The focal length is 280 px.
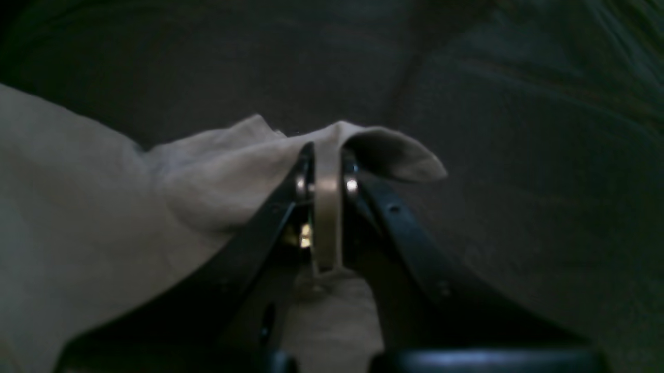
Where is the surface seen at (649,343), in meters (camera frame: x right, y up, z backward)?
(0.204, -0.101, -0.178)

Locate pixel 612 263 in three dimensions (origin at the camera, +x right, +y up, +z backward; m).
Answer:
(0.191, -0.052, -0.192)

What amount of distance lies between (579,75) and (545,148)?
7.6 cm

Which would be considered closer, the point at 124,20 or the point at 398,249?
the point at 398,249

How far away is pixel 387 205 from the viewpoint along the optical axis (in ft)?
0.265

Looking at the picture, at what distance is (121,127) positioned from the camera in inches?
9.37

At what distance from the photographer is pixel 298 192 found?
87 millimetres

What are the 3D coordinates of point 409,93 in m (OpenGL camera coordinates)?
(0.062, 0.077, -0.233)

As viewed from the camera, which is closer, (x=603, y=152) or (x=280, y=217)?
(x=280, y=217)

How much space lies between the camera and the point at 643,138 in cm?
21.4

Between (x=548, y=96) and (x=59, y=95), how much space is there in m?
0.417

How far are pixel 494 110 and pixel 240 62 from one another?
0.709 feet

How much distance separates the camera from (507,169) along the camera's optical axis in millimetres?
212

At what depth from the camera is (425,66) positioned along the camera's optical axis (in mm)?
239

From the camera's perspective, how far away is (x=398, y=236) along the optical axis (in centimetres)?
7.0

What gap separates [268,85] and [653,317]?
12.67 inches

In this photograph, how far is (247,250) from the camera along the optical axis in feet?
0.220

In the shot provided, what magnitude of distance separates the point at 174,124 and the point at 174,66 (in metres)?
0.058

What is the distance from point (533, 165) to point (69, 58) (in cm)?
41.2

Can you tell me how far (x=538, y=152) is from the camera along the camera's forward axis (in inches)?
8.45

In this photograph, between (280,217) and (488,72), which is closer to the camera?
(280,217)
